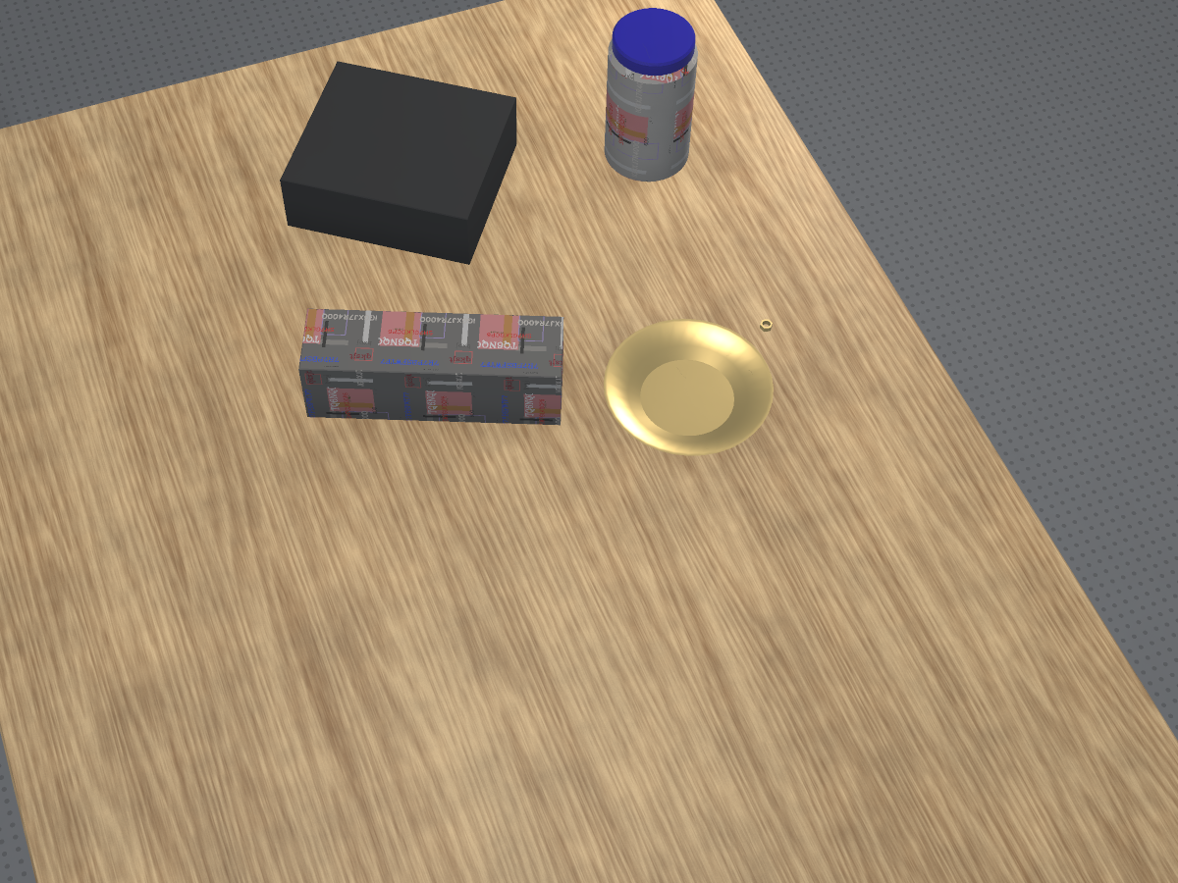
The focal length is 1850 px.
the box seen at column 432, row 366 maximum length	0.21 m.
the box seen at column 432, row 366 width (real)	0.09 m.
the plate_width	0.14 m.
